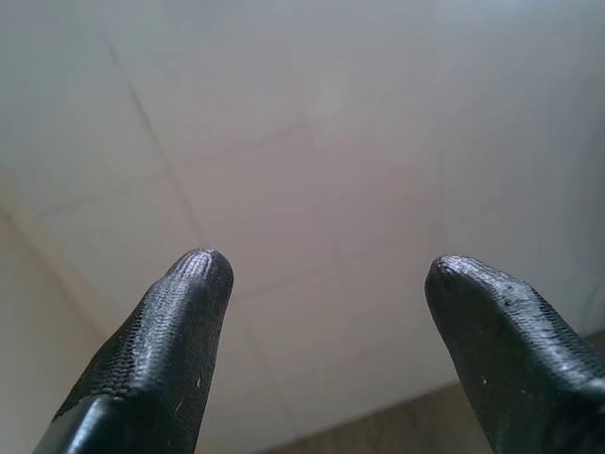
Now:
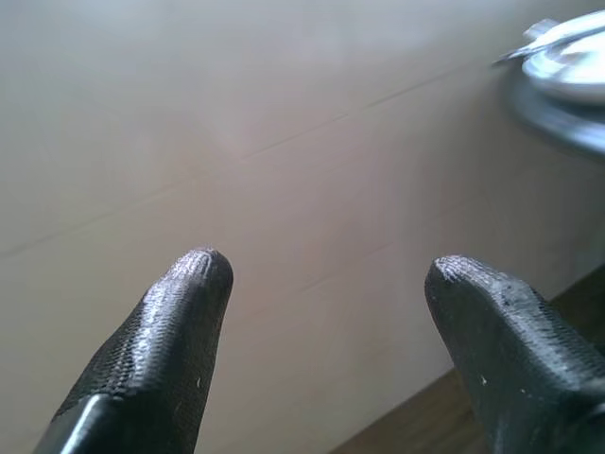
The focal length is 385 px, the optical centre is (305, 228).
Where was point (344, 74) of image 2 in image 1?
[530, 15]
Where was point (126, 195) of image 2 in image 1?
[329, 112]
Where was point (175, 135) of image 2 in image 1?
[377, 63]
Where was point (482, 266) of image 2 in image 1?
on the gripper
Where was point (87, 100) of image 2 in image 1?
[319, 26]
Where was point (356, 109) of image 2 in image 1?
[533, 51]
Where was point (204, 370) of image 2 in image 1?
on the gripper
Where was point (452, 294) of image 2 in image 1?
on the gripper
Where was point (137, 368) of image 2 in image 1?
on the gripper
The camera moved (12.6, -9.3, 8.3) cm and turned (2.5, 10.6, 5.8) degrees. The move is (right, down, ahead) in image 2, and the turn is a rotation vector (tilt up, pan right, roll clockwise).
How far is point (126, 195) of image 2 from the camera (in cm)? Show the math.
In image 1: (329, 112)
Lens distortion: small
Corrected for the turn = (329, 112) rotated by (-2.5, -10.6, -5.8) degrees = (247, 131)
Disparity in x = 247 - 126 = 121 px
Pixels from centre = 247 - 305 = -58 px
Depth = (focal length * move right - pixels from centre * move ahead) / disparity = (385 * 12.6 - (-58) * 8.3) / 121 = (4851 - (-481.4)) / 121 = 5332.4 / 121 = 44.1 cm
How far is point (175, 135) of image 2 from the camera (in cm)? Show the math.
In image 1: (377, 63)
Lens distortion: small
Corrected for the turn = (377, 63) rotated by (-2.5, -10.6, -5.8) degrees = (289, 82)
Disparity in x = 289 - 175 = 114 px
Pixels from centre = 289 - 305 = -16 px
Depth = (focal length * move right - pixels from centre * move ahead) / disparity = (385 * 12.6 - (-16) * 8.3) / 114 = (4851 - (-132.8)) / 114 = 4983.8 / 114 = 43.7 cm
